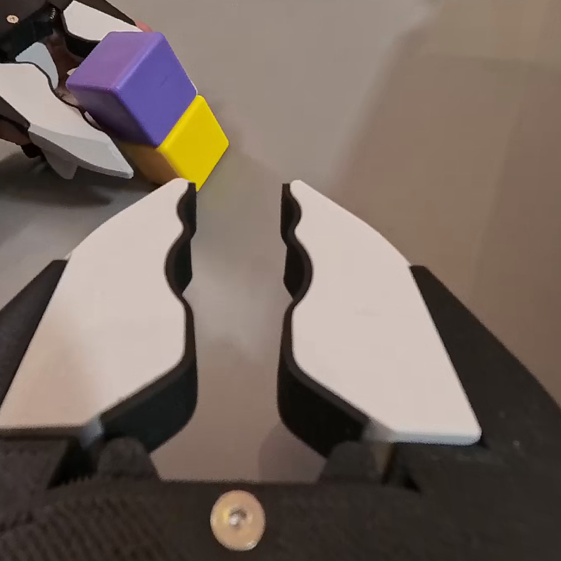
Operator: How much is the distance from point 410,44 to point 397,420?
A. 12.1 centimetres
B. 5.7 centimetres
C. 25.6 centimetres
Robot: C.
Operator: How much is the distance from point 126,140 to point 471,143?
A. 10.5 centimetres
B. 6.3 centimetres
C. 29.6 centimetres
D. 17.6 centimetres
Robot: D.
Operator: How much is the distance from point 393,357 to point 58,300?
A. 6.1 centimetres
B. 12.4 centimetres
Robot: A.
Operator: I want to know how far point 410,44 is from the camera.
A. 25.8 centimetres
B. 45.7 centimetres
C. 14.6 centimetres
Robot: A.
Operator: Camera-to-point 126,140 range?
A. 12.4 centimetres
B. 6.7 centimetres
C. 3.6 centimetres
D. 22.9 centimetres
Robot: D.
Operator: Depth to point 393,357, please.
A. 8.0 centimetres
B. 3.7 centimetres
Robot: A.
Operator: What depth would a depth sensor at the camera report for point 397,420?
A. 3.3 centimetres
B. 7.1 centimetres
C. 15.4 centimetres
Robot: B.
